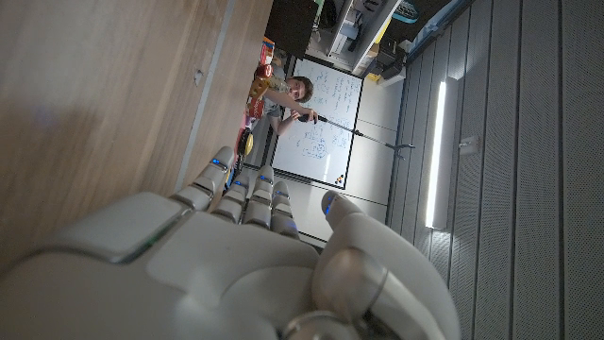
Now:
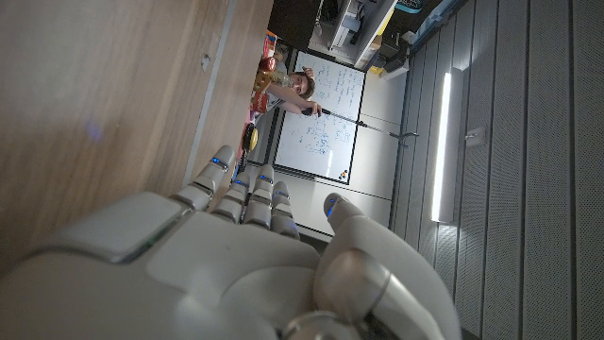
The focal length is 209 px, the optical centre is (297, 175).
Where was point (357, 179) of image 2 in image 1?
[353, 184]
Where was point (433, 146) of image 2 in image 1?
[428, 153]
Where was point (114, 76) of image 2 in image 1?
[110, 98]
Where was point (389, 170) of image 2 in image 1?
[385, 176]
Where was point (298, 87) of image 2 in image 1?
[296, 92]
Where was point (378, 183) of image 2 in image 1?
[374, 189]
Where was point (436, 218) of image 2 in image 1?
[430, 225]
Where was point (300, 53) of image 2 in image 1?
[298, 59]
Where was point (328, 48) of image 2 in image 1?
[327, 55]
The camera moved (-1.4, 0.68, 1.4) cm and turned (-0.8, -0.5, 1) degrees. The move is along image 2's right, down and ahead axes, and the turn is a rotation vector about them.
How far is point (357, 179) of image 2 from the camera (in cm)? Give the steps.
Match in image 1: (353, 184)
Lens distortion: small
With the camera's turn undone = (353, 184) rotated by (0.8, 0.5, -1) degrees = (355, 180)
Disparity in x = 355 - 357 = -2 px, too small to triangulate
Depth ≈ 244.3 cm
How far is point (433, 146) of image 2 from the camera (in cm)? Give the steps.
Match in image 1: (428, 153)
Lens distortion: small
With the camera's turn undone = (428, 153) rotated by (0.8, 0.5, -1) degrees = (430, 148)
Disparity in x = 430 - 433 = -3 px, too small to triangulate
Depth ≈ 202.8 cm
